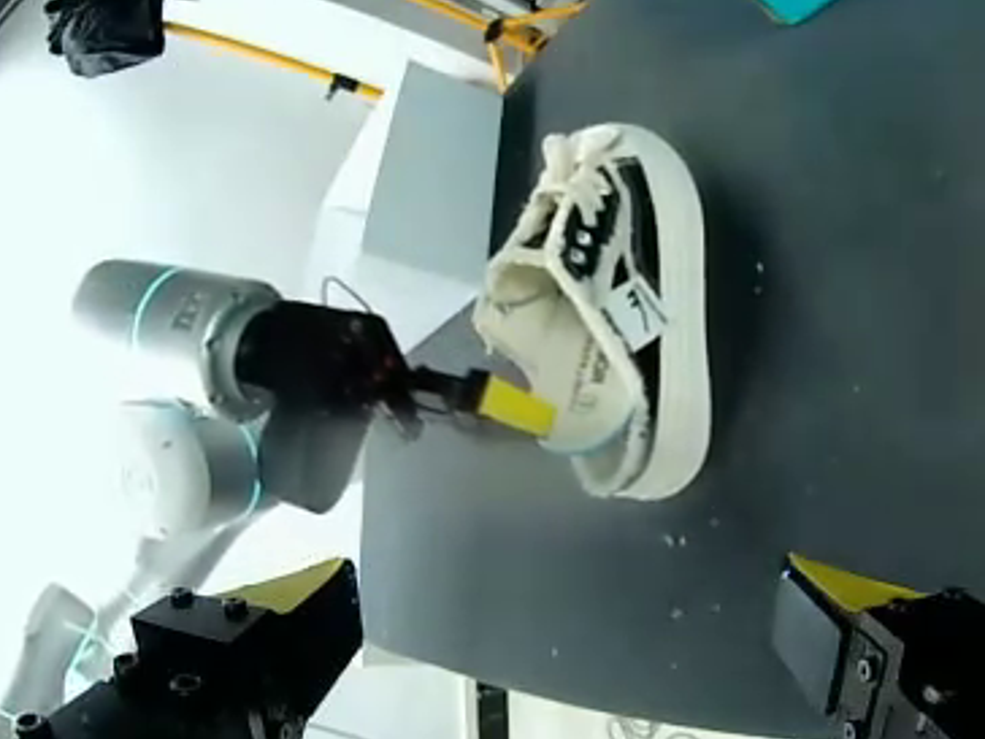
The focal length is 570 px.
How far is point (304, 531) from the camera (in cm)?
152.2
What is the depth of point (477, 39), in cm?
218.7
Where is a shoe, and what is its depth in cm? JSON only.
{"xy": [596, 288], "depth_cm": 30.3}
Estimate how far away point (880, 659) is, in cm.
6.4
